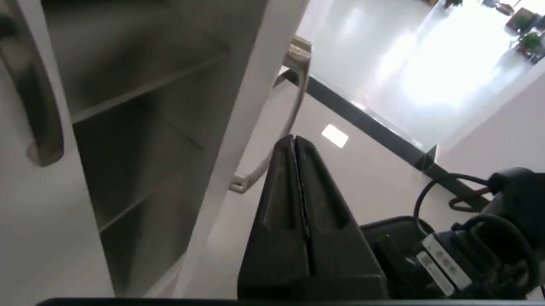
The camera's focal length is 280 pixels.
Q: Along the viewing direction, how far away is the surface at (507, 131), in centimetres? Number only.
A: 105.9
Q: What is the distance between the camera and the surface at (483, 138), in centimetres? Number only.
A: 111.6
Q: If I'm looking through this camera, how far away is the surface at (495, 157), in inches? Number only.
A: 43.9
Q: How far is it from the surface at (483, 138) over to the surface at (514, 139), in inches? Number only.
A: 3.8
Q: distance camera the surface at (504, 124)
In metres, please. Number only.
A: 1.058
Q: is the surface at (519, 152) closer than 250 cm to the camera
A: Yep.
